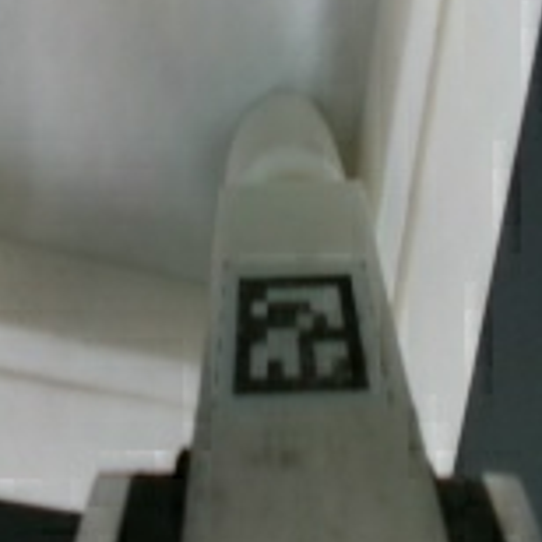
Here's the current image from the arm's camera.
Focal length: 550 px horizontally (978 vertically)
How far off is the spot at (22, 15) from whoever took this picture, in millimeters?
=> Its depth is about 141 mm.
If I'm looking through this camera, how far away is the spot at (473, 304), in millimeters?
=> The depth is 139 mm.
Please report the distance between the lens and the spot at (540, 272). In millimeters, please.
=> Around 168 mm.
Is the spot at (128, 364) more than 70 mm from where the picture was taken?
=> yes
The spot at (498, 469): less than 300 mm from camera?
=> yes
